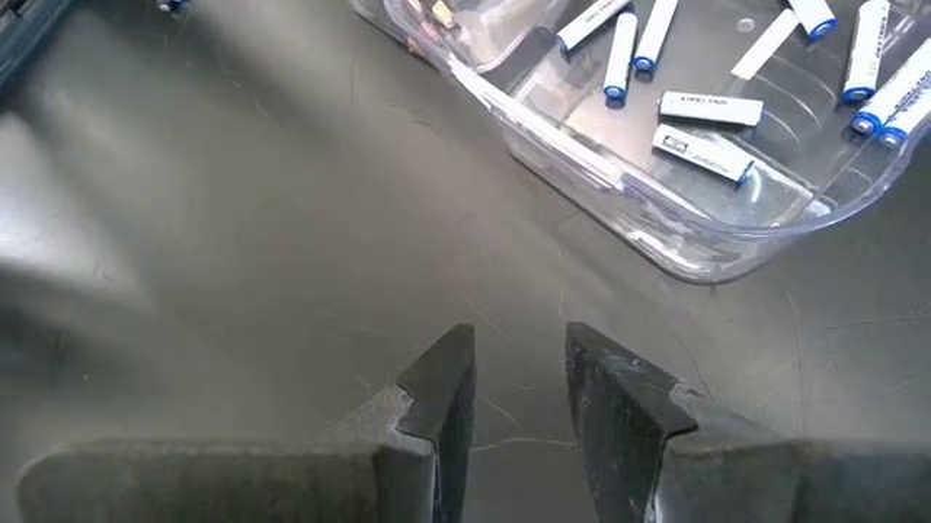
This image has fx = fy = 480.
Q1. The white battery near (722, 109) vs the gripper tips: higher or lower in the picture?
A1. Higher

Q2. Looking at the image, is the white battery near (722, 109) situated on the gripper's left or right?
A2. Right

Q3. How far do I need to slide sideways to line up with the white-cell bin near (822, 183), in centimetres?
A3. Right 13.6 cm

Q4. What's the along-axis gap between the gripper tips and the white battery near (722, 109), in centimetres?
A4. 12.6 cm

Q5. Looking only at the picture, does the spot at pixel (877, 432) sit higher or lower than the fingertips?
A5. Lower

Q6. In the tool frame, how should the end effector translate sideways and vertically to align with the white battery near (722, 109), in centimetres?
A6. Right 10.0 cm and up 4.7 cm

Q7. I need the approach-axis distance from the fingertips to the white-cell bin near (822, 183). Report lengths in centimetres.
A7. 10.1 cm

